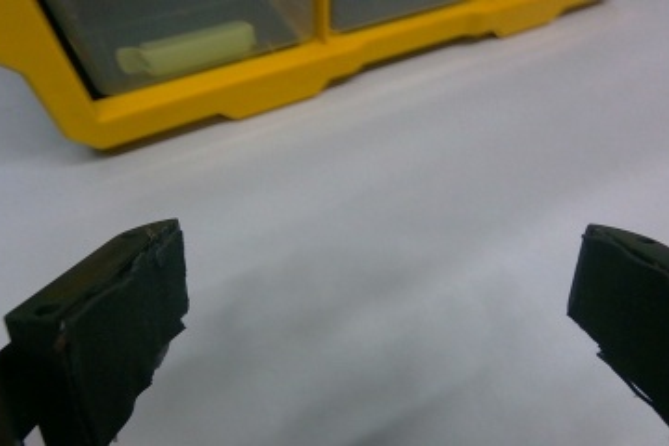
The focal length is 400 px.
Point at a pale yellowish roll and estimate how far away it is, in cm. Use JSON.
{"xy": [186, 49], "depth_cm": 18.8}
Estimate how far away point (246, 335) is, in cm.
14.3
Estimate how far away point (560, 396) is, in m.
0.132
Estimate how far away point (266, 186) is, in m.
0.186
